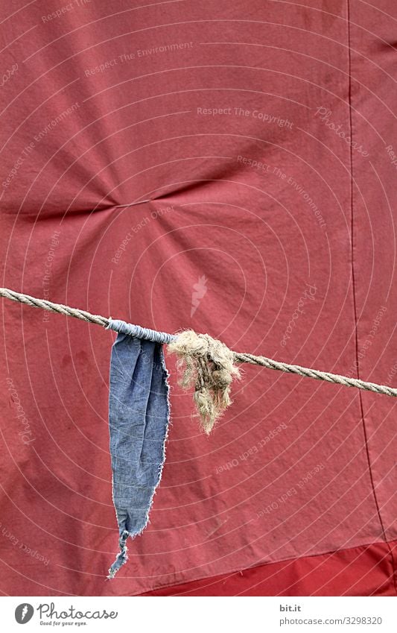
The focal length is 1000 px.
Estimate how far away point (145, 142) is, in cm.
164.9
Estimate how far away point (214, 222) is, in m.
1.684
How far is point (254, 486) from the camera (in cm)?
175.2
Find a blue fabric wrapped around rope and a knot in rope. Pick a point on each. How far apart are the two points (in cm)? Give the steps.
Blue fabric wrapped around rope: pixel (135, 428), depth: about 132.1 cm
Knot in rope: pixel (205, 373), depth: about 126.1 cm
Gap in the image plane: about 12.1 cm
Depth gap = 132.1 - 126.1 = 6.0 cm
Distance = sqrt(gap in the image plane^2 + depth gap^2) = sqrt(12.1^2 + 6.0^2) = 13.5 cm
